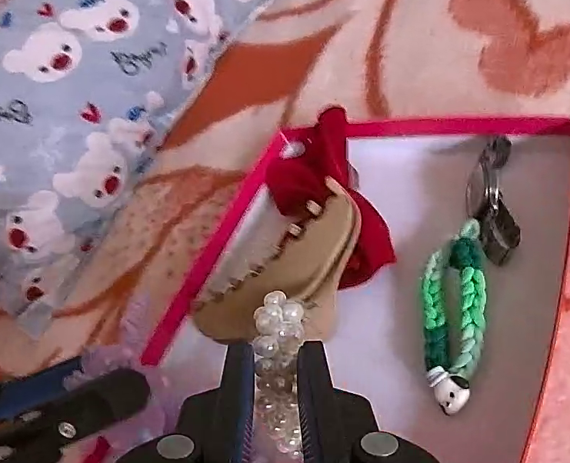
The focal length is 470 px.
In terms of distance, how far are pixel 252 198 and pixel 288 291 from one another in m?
0.111

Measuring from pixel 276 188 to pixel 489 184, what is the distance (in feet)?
0.480

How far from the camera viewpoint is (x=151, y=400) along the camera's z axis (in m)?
0.172

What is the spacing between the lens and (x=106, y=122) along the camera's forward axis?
16.02 inches

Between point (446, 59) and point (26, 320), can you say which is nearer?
point (446, 59)

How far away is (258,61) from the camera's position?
18.49 inches

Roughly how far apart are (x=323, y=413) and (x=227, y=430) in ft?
0.061

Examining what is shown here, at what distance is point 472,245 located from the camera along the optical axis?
8.58 inches

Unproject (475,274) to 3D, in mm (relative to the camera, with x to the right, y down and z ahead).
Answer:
(87, 20, 205)

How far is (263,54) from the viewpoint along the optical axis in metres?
0.471

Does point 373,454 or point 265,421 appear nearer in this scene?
point 373,454

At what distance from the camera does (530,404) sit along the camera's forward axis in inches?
6.35

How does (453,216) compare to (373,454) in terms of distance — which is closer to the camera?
(373,454)

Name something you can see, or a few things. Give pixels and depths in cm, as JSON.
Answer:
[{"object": "tray", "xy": [512, 338], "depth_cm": 18.8}]

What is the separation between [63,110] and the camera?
385 mm

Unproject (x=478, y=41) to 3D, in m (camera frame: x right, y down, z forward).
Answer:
(0.146, -0.141, 0.315)

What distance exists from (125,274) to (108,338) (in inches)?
2.36

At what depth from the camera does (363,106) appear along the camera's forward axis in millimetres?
353
